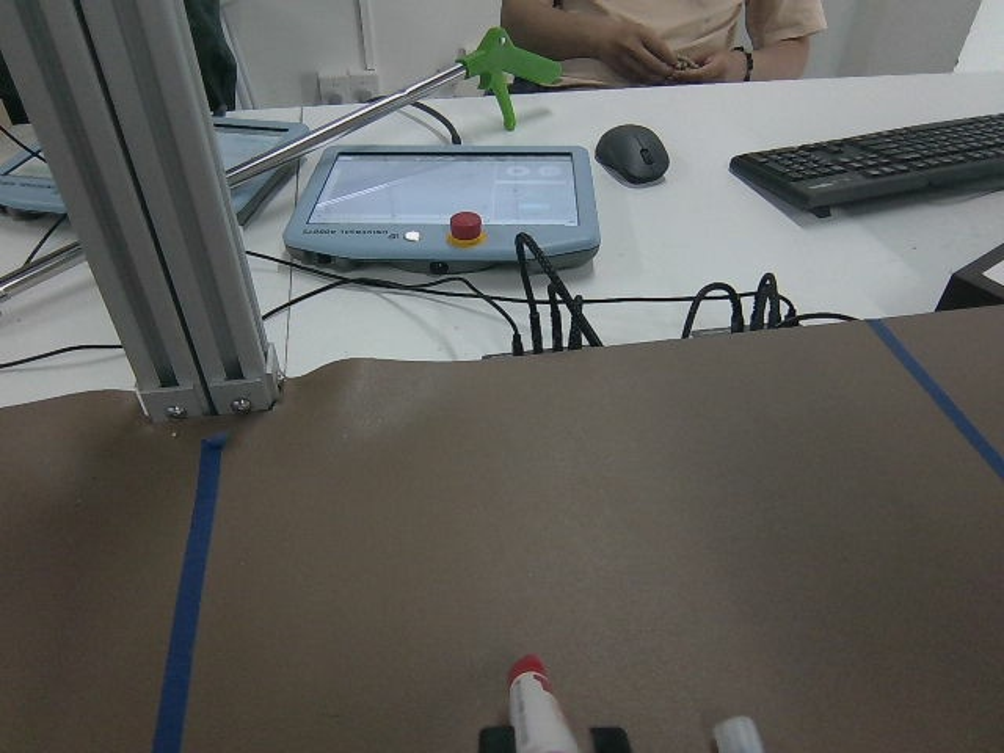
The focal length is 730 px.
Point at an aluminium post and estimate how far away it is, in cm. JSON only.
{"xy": [157, 206], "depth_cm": 30.9}
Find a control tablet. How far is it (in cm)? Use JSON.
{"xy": [446, 206], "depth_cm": 72.7}
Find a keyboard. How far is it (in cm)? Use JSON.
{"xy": [879, 157], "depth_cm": 82.9}
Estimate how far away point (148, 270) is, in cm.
32.7
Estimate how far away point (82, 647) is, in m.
0.295
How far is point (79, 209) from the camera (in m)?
0.304
